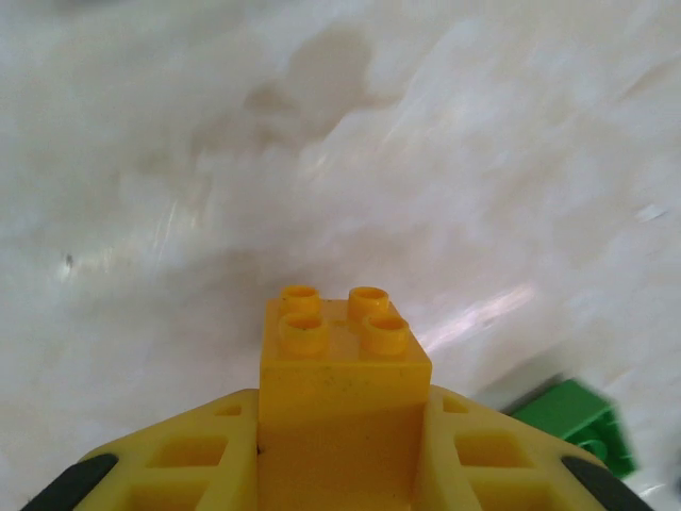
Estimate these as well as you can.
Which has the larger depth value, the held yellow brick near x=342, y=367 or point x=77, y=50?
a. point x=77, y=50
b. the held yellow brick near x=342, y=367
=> a
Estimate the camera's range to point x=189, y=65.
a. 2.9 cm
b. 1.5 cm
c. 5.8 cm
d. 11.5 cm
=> d
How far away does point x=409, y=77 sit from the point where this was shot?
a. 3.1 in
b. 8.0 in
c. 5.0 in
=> c
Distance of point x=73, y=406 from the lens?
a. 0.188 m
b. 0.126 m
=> b
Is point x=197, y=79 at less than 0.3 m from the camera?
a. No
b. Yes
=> b
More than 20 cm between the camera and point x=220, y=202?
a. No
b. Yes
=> a
